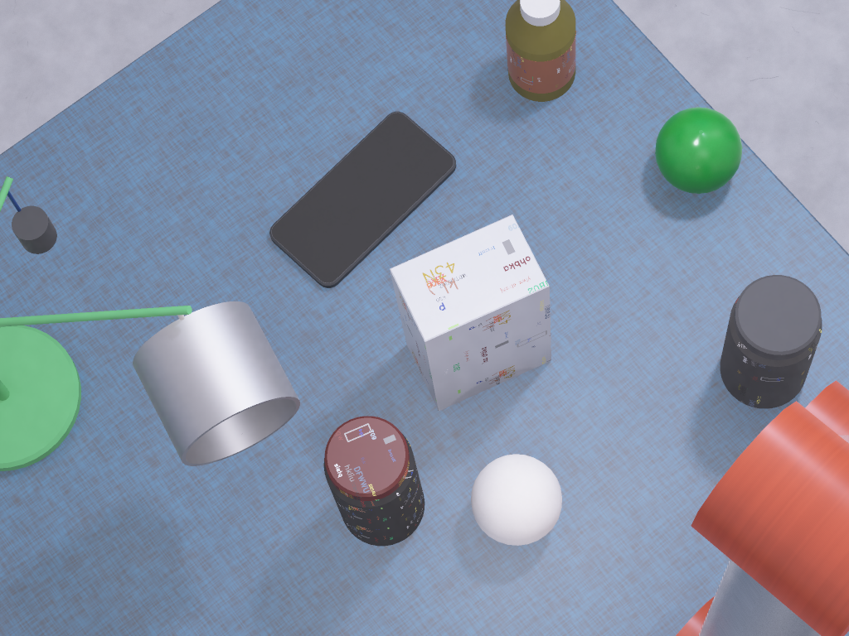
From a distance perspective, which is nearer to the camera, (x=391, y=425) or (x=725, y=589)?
(x=725, y=589)

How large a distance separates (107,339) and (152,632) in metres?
0.235

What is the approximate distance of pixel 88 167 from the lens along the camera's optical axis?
65.01 inches

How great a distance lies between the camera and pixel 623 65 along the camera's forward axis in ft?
5.416

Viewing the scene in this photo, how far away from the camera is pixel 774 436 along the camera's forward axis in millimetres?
970

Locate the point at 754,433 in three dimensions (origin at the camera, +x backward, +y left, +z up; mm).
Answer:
(-1539, -247, -87)

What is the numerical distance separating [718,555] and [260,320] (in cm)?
39.5

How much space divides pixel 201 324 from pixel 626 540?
37.7cm

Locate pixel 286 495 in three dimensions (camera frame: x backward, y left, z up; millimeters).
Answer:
(-1547, 104, -134)

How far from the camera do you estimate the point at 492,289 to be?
4.658 ft

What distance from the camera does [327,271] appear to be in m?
1.598

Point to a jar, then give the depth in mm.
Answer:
(374,480), 1402 mm

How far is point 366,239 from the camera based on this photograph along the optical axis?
5.265ft

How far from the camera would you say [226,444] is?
55.34 inches

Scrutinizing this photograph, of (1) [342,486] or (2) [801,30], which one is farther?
(2) [801,30]

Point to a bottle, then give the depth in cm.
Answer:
[540, 48], 156.4 cm

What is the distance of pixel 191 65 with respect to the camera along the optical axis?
5.500 feet

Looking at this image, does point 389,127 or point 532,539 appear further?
point 389,127

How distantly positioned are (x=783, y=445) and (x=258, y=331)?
0.494 metres
